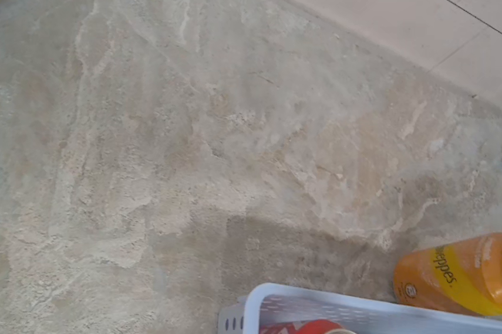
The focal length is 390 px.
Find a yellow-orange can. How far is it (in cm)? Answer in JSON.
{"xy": [483, 275], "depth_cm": 31.2}
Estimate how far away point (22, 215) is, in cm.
27.4
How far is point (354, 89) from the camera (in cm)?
44.1
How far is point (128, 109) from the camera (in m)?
0.32
